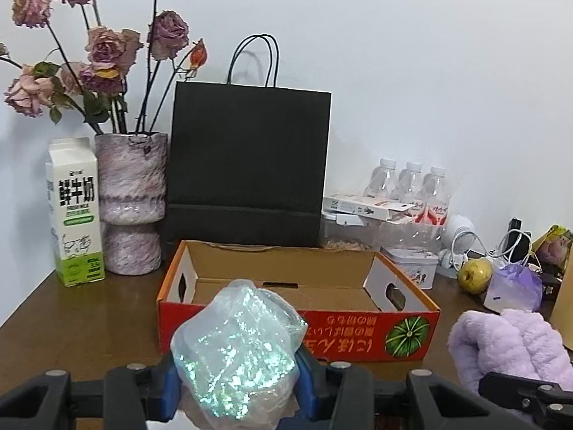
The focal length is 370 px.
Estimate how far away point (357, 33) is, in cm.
60.5
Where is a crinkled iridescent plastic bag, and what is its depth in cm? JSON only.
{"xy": [237, 365], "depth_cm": 11.9}
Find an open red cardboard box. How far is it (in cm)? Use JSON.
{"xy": [345, 335], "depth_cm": 39.4}
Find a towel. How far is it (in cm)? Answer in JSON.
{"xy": [510, 350], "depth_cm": 16.4}
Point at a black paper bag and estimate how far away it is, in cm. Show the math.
Pixel: (250, 167)
Edges: (240, 245), (251, 86)
Size in pixels = √((251 - 240)² + (245 - 86)²) = 159 px
True size ≈ 26.0 cm
Distance = focal length × true size / size in pixels = 370 × 26.0 / 159 = 60.5 cm
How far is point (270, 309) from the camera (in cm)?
13.6
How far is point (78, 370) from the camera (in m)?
0.363
